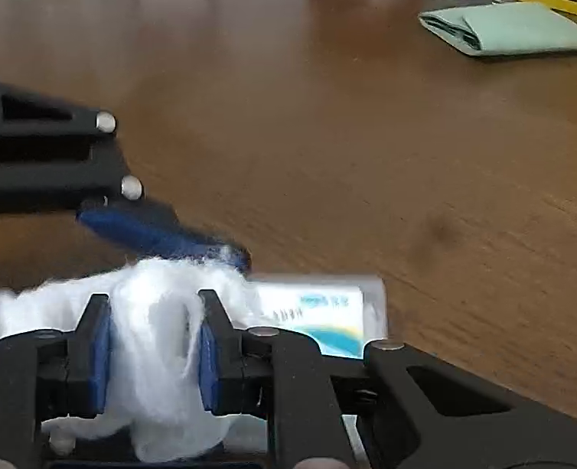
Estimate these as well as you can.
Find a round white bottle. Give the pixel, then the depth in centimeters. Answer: Not in frame
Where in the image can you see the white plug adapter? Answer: No white plug adapter visible
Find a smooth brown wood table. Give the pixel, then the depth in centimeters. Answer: (429, 157), 31.5 cm
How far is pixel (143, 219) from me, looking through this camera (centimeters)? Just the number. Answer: 18.6
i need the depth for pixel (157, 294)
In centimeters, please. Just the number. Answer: 12.9
